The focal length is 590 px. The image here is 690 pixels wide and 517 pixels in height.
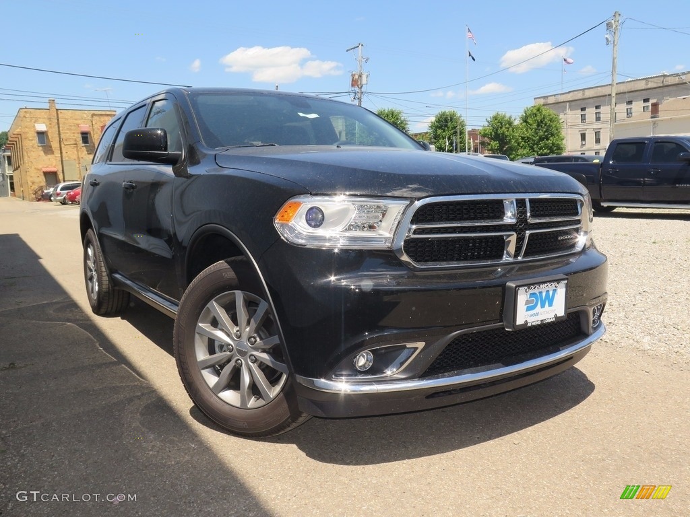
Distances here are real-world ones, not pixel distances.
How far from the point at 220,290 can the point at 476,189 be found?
1.24 metres

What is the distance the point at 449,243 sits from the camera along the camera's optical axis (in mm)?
2412

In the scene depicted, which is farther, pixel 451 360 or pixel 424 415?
pixel 424 415

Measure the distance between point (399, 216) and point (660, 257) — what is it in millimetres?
6544

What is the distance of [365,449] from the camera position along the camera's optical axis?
2.71m

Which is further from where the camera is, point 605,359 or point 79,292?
point 79,292

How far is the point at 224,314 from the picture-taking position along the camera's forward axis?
2.75m

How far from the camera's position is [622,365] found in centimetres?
381

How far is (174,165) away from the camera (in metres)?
3.32

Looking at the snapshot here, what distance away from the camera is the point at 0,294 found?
256 inches

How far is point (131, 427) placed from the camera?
115 inches

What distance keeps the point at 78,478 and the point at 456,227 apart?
6.14 ft

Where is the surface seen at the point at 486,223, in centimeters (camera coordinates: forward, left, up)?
(248, -60, 15)

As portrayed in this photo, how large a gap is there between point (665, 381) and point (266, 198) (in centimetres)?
266

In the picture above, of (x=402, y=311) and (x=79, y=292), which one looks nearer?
(x=402, y=311)

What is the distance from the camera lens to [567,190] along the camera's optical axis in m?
2.89

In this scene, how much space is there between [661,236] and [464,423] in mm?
8277

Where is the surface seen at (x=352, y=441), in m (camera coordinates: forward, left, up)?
(2.81, -0.03, -0.87)

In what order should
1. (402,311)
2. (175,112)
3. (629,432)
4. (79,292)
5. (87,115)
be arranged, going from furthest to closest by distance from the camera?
(87,115) → (79,292) → (175,112) → (629,432) → (402,311)

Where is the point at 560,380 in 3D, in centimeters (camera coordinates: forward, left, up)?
(353, -129, -73)

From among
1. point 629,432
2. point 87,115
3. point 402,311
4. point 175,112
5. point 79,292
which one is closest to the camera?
point 402,311

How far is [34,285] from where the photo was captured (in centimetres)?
702

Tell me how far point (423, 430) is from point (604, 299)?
3.81 feet
